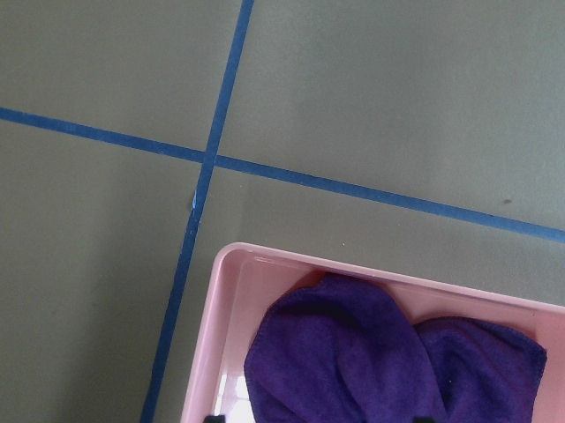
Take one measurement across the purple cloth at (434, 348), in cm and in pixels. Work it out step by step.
Physical size ≈ 24.0 cm
Edge pixels: (251, 348), (541, 348)
Apparent size = 541 − 251 = 290 px
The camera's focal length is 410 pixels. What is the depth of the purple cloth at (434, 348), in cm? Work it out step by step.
Distance from the camera = focal length × physical size ÷ apparent size = 410 × 24.0 ÷ 290 = 33.9 cm
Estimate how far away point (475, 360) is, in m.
0.325
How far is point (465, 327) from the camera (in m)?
0.334
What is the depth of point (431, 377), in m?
0.314
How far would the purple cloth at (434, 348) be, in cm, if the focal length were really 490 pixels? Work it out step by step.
Distance from the camera = focal length × physical size ÷ apparent size = 490 × 24.0 ÷ 290 = 40.6 cm
